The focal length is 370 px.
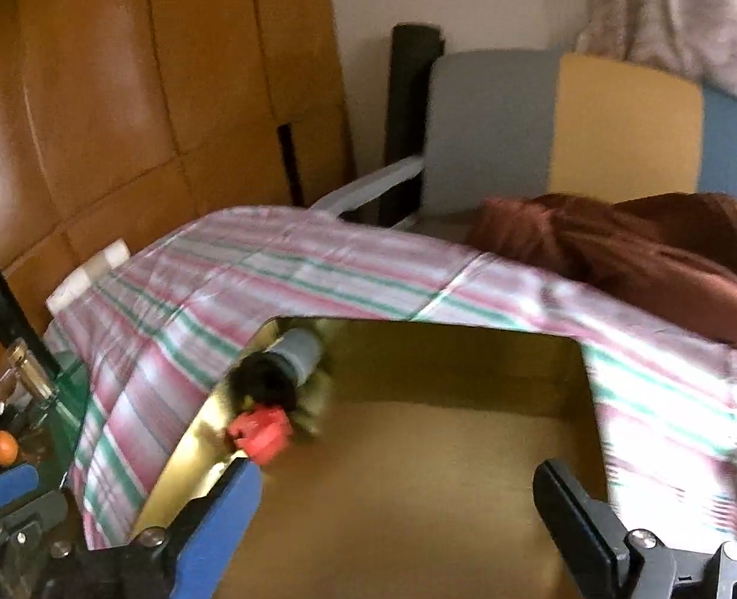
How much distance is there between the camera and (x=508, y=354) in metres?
0.28

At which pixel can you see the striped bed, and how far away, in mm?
(305,275), 497 mm

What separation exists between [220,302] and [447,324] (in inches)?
13.14

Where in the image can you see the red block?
(260, 427)

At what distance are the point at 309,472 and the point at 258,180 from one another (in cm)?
110.7

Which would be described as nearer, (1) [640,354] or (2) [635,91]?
(1) [640,354]

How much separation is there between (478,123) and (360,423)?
896 mm

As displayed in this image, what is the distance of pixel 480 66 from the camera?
0.84m

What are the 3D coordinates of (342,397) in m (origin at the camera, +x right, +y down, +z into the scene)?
(-0.023, 0.084, 0.308)

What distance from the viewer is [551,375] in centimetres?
26.7

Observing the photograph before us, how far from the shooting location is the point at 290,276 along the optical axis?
0.50m

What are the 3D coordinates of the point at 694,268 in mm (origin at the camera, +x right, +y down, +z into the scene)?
(387, -58, 309)

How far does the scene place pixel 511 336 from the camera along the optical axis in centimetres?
26.8

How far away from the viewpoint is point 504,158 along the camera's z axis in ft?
2.87

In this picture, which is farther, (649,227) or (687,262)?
(649,227)

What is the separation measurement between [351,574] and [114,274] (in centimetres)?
81.5

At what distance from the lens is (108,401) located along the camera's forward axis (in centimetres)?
35.1

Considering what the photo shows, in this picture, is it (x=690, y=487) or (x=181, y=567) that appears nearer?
(x=181, y=567)

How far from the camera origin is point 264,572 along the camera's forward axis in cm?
18.6
